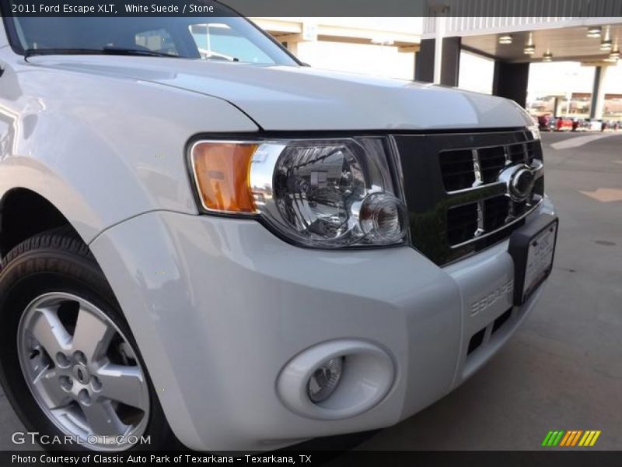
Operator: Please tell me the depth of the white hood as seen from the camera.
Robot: 1.88 m.
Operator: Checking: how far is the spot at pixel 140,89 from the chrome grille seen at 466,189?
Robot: 0.84 m.
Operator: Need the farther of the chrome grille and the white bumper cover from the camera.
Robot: The chrome grille.
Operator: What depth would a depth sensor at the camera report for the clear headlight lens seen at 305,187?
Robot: 1.80 m.
